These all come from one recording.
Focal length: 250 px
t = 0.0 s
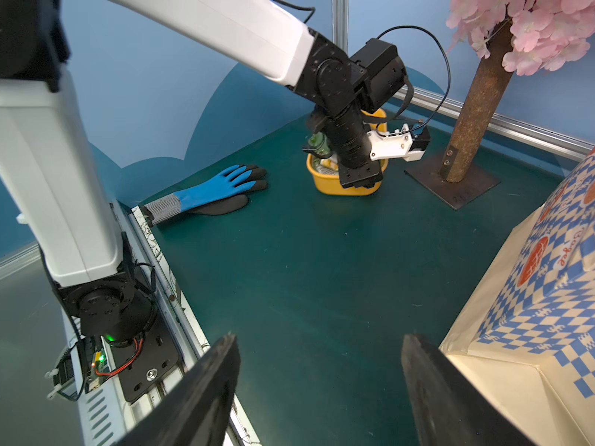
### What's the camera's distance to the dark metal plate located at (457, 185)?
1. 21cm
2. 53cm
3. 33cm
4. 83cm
2

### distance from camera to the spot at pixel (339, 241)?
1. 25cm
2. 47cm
2

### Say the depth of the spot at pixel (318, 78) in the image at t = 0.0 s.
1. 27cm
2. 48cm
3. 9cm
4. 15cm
1

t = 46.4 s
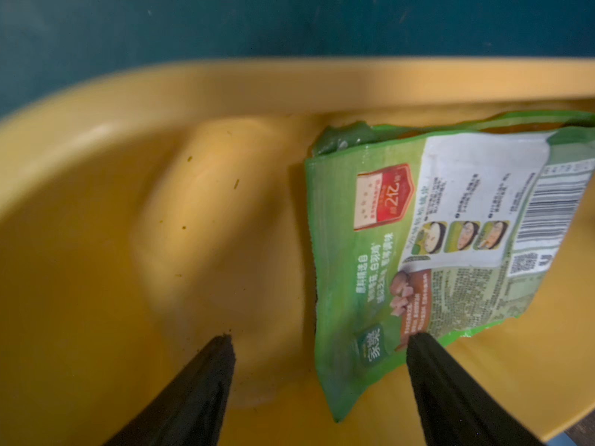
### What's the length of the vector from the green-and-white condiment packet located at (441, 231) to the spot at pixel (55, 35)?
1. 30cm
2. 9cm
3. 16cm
3

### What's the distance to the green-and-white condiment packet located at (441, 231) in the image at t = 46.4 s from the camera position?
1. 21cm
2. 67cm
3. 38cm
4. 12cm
4

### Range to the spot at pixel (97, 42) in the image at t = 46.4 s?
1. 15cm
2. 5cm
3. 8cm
3

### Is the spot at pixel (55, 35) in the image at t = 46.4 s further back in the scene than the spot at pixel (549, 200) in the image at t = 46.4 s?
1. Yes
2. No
2

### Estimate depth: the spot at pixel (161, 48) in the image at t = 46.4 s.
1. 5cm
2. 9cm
2

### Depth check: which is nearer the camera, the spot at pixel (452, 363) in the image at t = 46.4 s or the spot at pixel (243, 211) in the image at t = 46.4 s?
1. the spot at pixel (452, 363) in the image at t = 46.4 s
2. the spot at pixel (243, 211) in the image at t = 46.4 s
1

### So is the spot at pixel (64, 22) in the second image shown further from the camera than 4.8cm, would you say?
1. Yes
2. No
1

